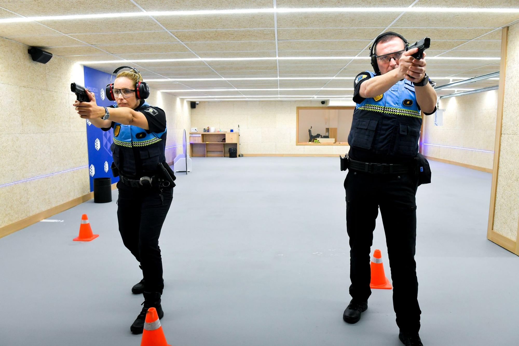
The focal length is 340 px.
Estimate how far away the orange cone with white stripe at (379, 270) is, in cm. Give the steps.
Opposite edges: (379, 249), (379, 289)
True size ≈ 31.2 cm
Apparent size = 289 - 249 = 40 px
Depth = focal length · true size / apparent size = 340 · 31.2 / 40 = 265.2 cm
